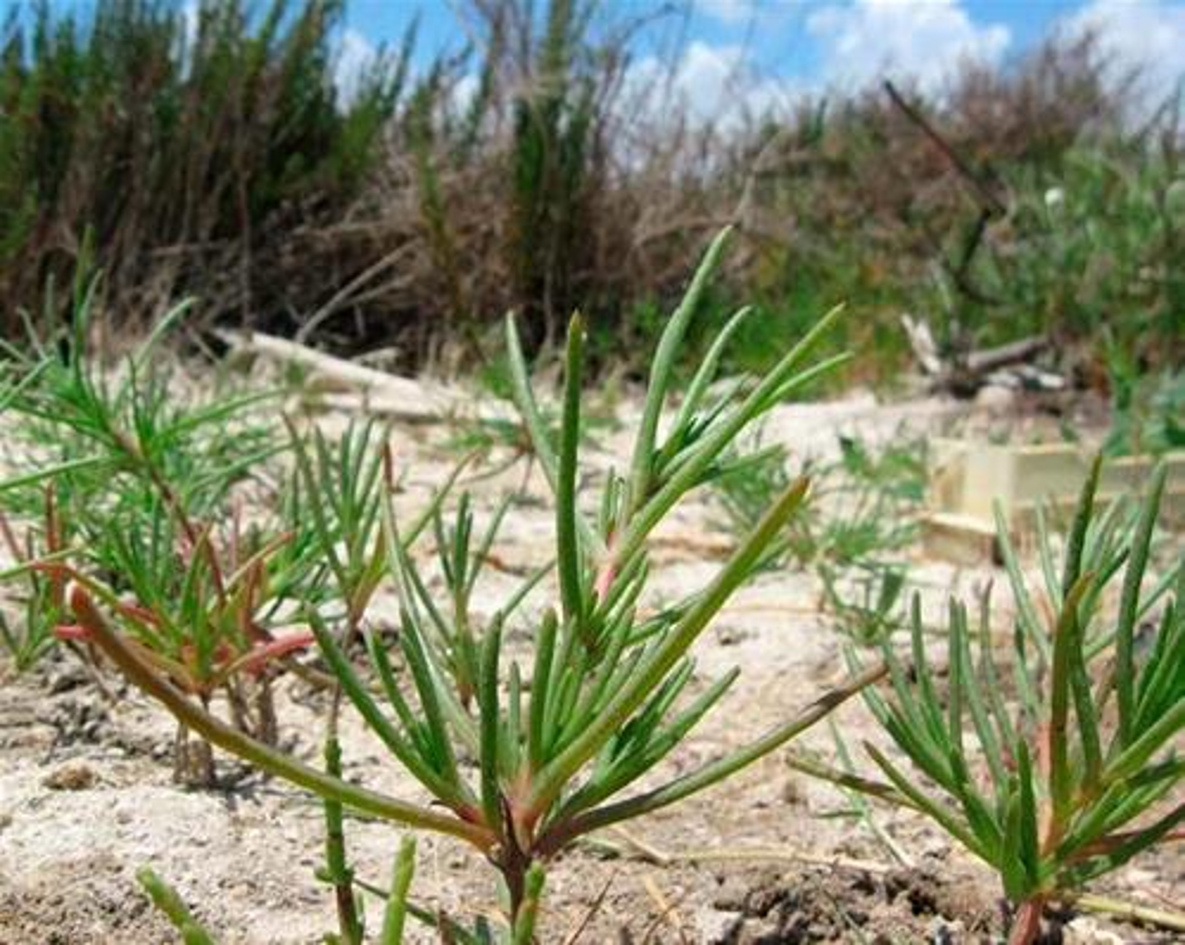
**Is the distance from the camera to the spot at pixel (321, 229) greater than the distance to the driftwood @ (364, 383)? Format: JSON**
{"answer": true}

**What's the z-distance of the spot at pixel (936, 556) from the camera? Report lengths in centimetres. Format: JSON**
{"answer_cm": 182}

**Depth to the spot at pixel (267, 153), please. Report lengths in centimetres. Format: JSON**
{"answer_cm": 391}

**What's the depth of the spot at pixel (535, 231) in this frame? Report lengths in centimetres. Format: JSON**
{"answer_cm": 413}

